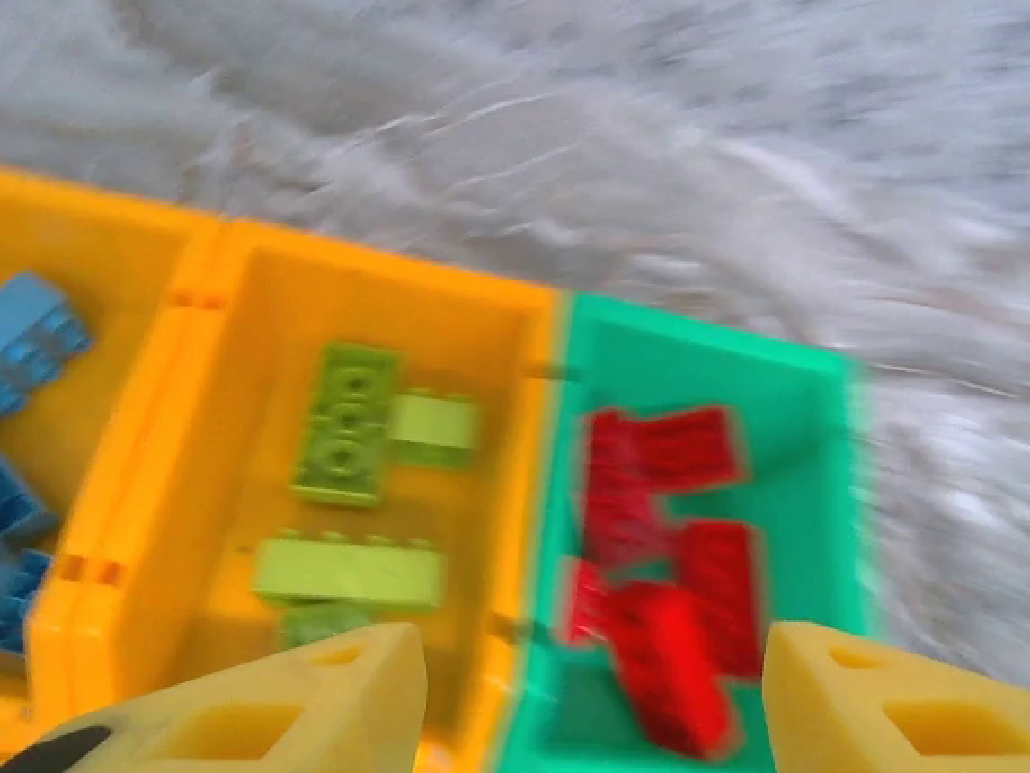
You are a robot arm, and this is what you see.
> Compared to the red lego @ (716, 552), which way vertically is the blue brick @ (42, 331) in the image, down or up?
up
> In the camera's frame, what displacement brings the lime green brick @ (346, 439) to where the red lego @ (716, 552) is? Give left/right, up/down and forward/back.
right: 15.0 cm / down: 4.9 cm / forward: 1.7 cm
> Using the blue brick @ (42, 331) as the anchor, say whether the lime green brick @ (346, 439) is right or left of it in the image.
right
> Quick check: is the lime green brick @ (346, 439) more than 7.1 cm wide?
no
